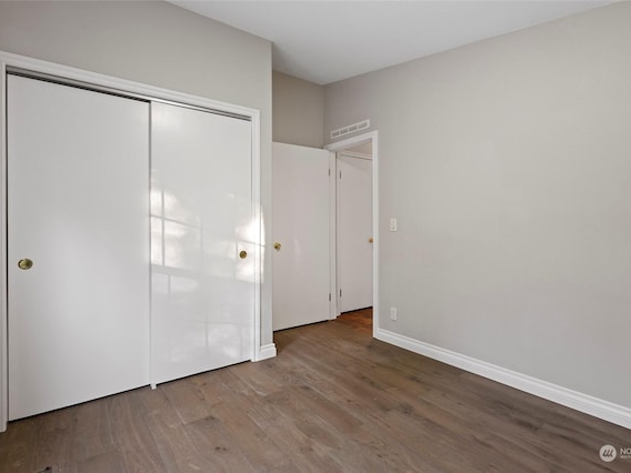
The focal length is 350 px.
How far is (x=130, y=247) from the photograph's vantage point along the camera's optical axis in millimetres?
2466

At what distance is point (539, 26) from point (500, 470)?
2777 mm

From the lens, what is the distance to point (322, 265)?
13.5 ft

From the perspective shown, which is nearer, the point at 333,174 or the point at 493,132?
the point at 493,132

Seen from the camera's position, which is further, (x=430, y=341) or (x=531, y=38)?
(x=430, y=341)

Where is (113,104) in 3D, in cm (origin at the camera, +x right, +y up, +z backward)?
(-133, 87, -239)

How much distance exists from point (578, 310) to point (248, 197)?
2517mm

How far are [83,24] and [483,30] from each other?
2.72 metres

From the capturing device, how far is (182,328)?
8.81 ft

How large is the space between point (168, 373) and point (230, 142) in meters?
1.82

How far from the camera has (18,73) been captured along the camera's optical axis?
2102 millimetres

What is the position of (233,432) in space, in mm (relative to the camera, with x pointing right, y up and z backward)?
(-463, -1117, -2036)

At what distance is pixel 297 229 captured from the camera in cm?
393

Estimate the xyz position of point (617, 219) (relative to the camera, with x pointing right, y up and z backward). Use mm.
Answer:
(1839, 105, -2102)

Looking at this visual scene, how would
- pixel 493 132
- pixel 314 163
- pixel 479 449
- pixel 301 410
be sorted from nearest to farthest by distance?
pixel 479 449, pixel 301 410, pixel 493 132, pixel 314 163

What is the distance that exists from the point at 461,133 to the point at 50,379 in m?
3.36

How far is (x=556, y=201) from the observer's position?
92.5 inches

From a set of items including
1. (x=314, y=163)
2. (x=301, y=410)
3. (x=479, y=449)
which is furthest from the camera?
(x=314, y=163)

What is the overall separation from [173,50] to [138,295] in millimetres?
1768

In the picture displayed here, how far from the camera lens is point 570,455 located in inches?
70.8

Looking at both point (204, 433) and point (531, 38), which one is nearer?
point (204, 433)

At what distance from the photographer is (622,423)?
207 centimetres

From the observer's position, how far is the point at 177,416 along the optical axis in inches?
86.6
